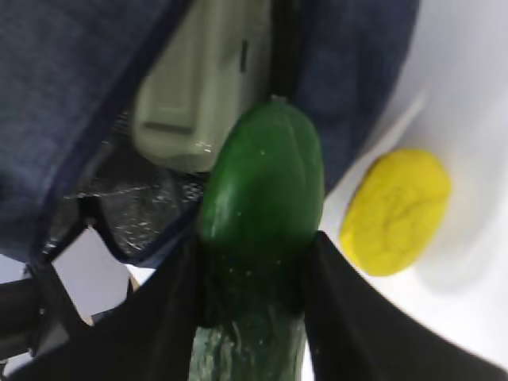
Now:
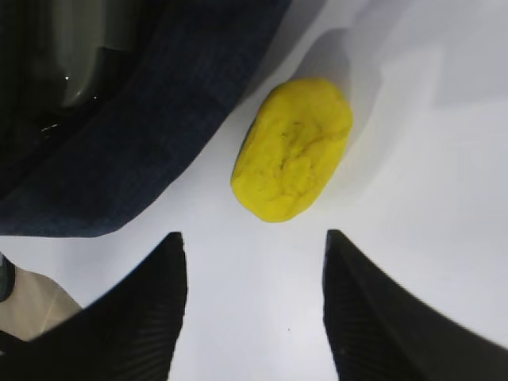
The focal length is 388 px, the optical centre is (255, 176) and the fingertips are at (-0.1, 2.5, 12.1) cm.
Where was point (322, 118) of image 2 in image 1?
[421, 185]
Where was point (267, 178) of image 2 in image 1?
[371, 235]
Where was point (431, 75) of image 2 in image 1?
out of view
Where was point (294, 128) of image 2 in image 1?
[395, 193]
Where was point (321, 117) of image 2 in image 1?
[420, 184]
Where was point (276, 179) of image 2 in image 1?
[379, 237]
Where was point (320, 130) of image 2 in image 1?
[419, 195]
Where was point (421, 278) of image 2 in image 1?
out of view
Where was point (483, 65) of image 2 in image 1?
out of view
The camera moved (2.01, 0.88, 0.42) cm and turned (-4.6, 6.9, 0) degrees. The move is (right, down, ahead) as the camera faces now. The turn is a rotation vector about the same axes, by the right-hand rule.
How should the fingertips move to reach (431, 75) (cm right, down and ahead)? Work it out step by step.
Same point in image 1: out of view, so can't triangulate
Depth ≈ 19.3 cm
Right of the camera ≈ 8.6 cm
Down from the camera ≈ -5.0 cm
Offset = (right, down, depth) - fingertips = (8.6, -5.0, 19.3) - (-0.1, 2.5, 12.1) = (8.7, -7.5, 7.2) cm
Between the fingers? no
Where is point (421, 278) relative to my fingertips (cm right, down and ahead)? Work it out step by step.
Same point in image 1: out of view, so can't triangulate
Depth ≈ 20.7 cm
Right of the camera ≈ 8.7 cm
Down from the camera ≈ 5.4 cm
Offset = (right, down, depth) - fingertips = (8.7, 5.4, 20.7) - (-0.1, 2.5, 12.1) = (8.8, 2.9, 8.6) cm
Between the fingers? no
